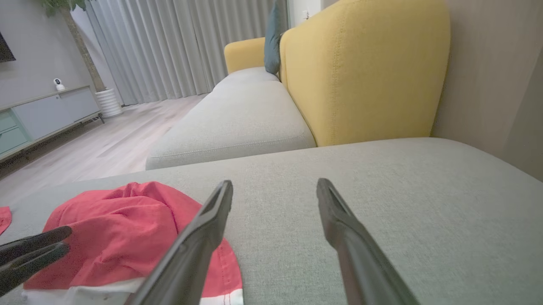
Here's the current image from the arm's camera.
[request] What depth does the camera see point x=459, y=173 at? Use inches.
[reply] 12.5in
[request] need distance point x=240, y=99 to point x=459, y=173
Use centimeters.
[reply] 91.4cm
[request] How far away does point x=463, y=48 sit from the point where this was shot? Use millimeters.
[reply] 462mm
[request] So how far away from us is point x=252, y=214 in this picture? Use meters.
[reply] 0.288m
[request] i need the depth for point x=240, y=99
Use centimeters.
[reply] 103.0cm
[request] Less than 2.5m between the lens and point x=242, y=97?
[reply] yes
